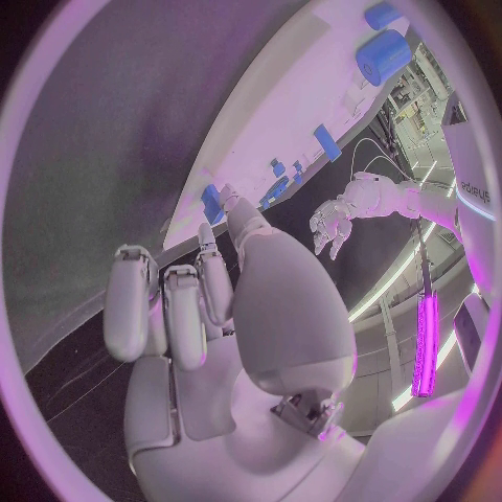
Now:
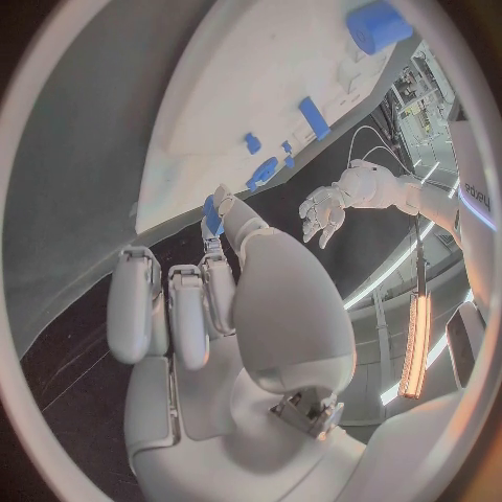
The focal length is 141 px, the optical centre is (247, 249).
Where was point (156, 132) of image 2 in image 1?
[200, 156]
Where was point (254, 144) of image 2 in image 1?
[280, 169]
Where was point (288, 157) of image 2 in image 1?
[296, 174]
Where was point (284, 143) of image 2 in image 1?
[296, 163]
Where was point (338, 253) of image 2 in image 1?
[345, 264]
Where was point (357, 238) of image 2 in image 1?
[363, 248]
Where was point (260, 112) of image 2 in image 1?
[285, 141]
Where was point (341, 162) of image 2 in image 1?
[345, 175]
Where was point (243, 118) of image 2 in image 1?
[271, 148]
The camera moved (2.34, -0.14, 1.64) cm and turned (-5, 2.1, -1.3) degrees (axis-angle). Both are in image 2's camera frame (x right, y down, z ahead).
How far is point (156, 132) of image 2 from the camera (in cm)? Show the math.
Match in image 1: (200, 156)
Lens distortion: too large to triangulate
Depth ≈ 6.8 cm
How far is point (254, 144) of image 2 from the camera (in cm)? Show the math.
Match in image 1: (280, 169)
Lens distortion: too large to triangulate
Depth ≈ 11.7 cm
